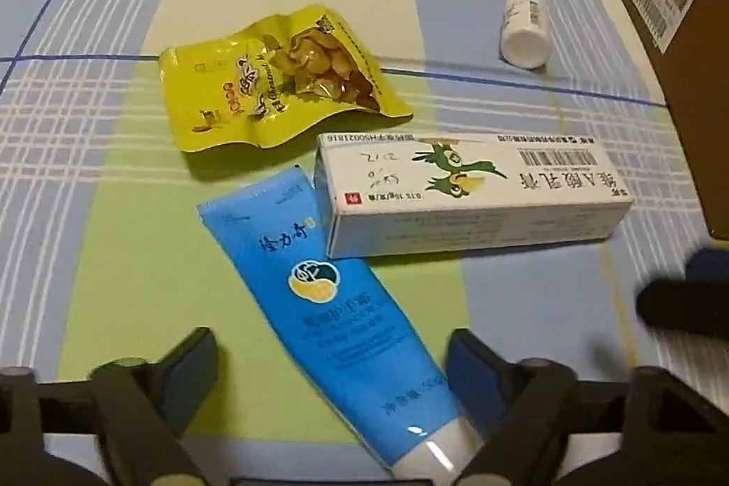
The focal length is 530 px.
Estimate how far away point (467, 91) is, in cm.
25.4
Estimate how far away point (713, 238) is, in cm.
22.3
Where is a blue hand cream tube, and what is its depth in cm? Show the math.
Position in the image: (332, 314)
Edge pixels: (299, 366), (392, 300)
Span in pixels = √((392 - 299)² + (366 - 300)²) = 114 px
True span ≈ 3.9 cm
Depth = focal length · true span / span in pixels = 530 · 3.9 / 114 = 18.1 cm
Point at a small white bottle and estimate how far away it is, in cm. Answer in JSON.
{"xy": [524, 43], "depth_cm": 25.4}
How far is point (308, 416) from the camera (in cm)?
16.3
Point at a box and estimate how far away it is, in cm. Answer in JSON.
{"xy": [391, 193], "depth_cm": 17.8}
